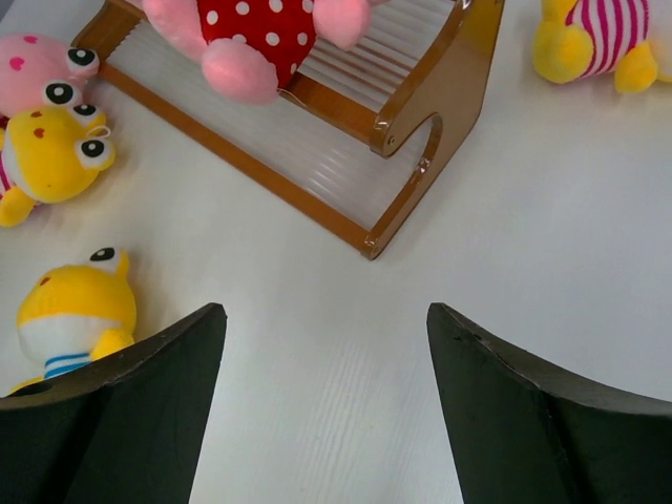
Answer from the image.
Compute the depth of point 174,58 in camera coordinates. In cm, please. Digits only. 53.1
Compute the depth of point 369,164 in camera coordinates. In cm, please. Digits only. 43.2
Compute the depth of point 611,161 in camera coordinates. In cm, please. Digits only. 38.5
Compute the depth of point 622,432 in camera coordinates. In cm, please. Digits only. 5.1
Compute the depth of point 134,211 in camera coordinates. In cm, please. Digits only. 47.8
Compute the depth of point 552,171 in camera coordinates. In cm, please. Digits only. 39.3
